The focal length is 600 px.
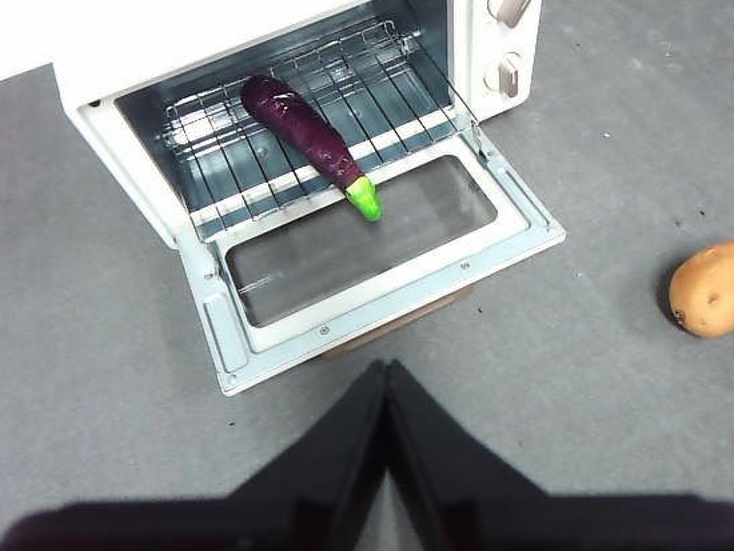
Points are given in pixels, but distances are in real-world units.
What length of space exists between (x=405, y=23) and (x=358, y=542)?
0.566 metres

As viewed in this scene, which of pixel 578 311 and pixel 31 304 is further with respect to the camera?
pixel 31 304

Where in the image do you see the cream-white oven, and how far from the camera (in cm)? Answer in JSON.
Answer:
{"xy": [268, 3], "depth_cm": 41.5}

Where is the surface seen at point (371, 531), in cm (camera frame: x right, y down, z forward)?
(0.3, 17.9, 43.1)

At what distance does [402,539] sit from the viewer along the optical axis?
0.112 metres

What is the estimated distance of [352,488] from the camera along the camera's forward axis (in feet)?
0.280

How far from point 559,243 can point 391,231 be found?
0.150 metres

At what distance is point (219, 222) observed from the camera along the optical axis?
21.08 inches

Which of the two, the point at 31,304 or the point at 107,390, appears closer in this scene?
the point at 107,390

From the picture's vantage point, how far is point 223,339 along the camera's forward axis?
470 millimetres

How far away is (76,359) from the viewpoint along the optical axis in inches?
21.09

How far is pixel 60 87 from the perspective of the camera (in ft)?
1.304

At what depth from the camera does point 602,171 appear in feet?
1.829

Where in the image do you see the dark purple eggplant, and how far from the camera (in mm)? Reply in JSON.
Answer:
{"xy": [304, 136], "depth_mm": 471}

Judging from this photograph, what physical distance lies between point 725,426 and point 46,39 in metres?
0.808

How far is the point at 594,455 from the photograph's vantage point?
0.437m

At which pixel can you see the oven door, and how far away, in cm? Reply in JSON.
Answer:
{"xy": [402, 294], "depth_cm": 46.9}

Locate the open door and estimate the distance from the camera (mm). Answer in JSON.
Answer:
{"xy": [360, 259], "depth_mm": 547}

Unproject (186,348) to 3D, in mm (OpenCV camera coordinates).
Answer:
(-154, 63, 526)

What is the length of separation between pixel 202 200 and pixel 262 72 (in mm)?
167

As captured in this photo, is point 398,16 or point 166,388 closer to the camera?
point 166,388
